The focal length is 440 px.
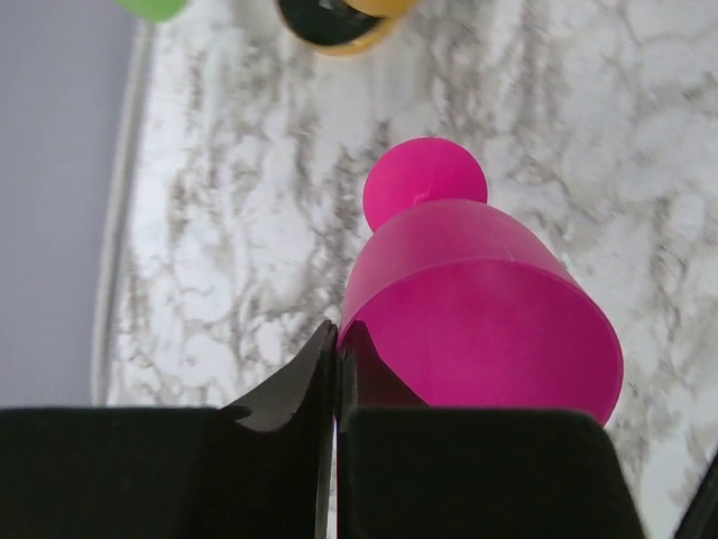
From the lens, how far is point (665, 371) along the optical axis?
1.281 feet

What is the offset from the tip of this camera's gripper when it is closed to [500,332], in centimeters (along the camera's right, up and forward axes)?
(6.3, -0.5, 2.8)

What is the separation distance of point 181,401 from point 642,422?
0.552 meters

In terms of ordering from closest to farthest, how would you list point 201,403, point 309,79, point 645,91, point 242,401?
point 242,401 → point 645,91 → point 309,79 → point 201,403

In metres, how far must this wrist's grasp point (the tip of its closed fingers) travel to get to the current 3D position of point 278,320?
0.396

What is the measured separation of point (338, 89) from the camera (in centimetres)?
46.9

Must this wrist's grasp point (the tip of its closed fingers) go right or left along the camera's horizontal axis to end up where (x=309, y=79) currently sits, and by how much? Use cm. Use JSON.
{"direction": "left", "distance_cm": 5.2}

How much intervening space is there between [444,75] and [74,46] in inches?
16.87

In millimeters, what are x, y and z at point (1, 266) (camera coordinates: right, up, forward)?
(-426, 10, 512)

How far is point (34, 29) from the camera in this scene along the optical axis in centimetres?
46.5

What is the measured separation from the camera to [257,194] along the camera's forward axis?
52.1cm

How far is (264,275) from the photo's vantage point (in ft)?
1.744

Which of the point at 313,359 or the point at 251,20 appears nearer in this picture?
the point at 313,359

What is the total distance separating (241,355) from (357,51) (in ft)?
1.245

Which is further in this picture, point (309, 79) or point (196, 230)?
point (196, 230)

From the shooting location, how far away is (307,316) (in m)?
0.516

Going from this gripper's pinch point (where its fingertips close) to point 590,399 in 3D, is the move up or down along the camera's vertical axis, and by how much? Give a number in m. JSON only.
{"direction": "down", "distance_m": 0.020}

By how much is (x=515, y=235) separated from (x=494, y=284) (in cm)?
4.4

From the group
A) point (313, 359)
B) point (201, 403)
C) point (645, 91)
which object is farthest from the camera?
point (201, 403)

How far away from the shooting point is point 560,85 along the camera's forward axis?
0.393m

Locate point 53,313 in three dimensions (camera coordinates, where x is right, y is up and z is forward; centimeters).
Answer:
(-41.8, -5.2, 58.7)

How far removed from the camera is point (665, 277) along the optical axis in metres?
0.381

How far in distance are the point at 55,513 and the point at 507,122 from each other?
444mm

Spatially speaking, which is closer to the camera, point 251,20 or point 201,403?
point 251,20

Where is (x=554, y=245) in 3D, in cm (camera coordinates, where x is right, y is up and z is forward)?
(18.0, 2.8, 41.1)

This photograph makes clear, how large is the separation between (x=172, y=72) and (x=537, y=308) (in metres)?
0.555

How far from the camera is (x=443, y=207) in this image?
6.25 inches
